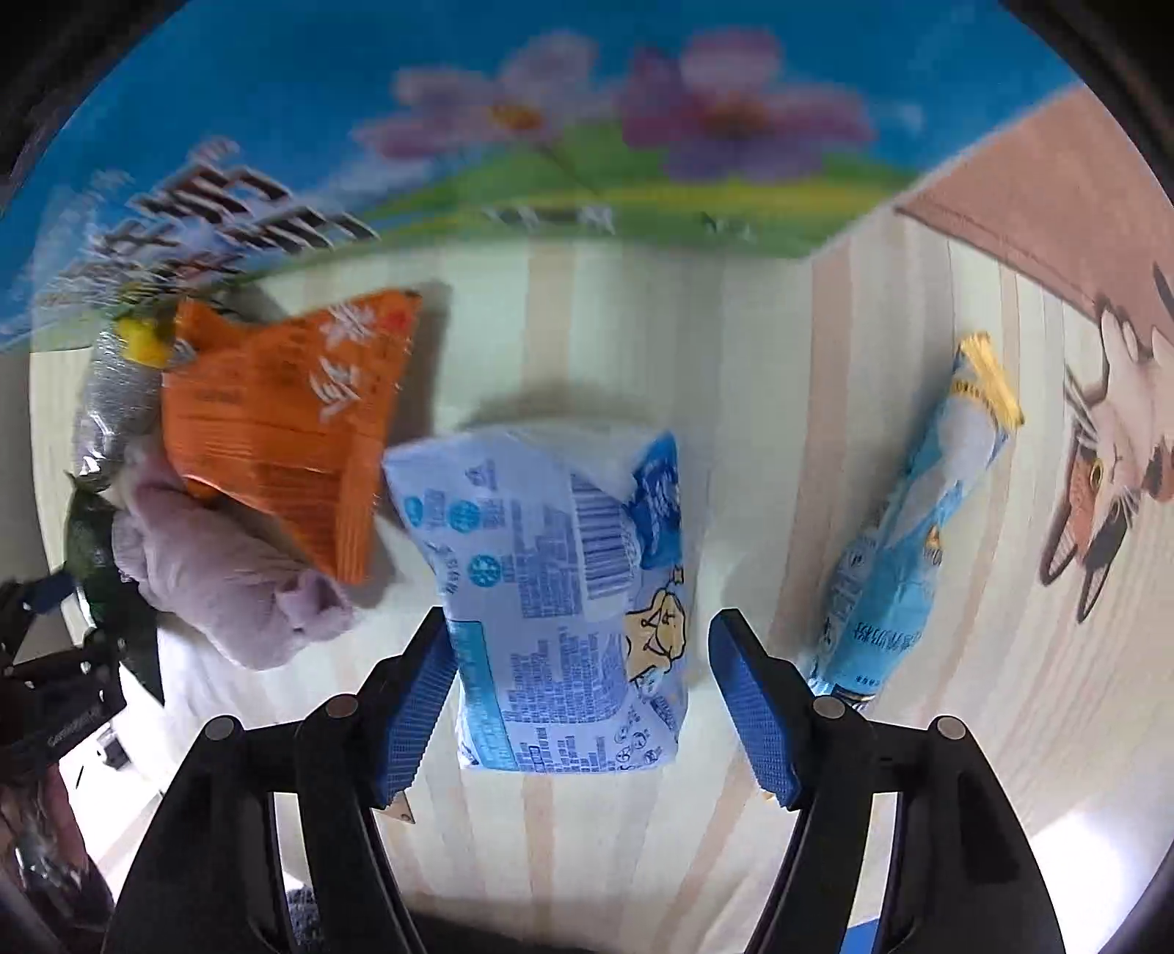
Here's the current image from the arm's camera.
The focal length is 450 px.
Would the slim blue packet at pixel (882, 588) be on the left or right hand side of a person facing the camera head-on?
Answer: left
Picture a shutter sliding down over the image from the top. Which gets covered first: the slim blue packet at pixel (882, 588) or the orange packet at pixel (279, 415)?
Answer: the orange packet
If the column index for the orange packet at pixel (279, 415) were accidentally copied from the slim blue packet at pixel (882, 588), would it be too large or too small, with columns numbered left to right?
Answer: too large
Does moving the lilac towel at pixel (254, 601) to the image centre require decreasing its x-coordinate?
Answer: no
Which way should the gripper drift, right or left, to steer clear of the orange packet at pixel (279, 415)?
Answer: right
